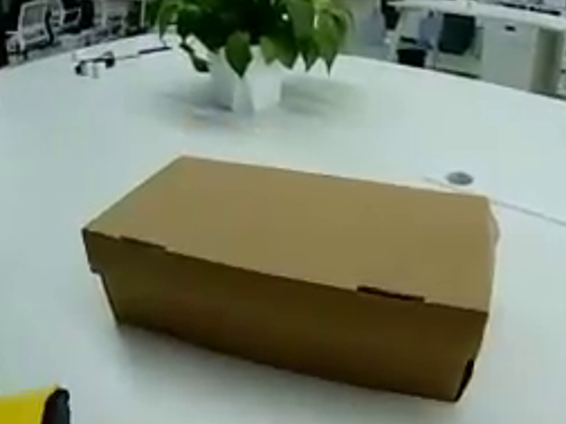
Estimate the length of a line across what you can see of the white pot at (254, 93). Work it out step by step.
Physical size: about 13.9 cm
Edge pixels: (211, 87), (282, 76)
Apparent size = sqrt((282 - 211)^2 + (87 - 76)^2) = 72 px
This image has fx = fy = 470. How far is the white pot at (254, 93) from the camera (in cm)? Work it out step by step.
Distance from the camera = focal length * physical size / apparent size = 470 * 13.9 / 72 = 90.7 cm
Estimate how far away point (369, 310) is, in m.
0.282
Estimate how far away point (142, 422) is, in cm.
27.7
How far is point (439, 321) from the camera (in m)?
0.273
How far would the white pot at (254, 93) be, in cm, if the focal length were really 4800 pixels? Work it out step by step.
Distance from the camera = focal length * physical size / apparent size = 4800 * 13.9 / 72 = 926.7 cm
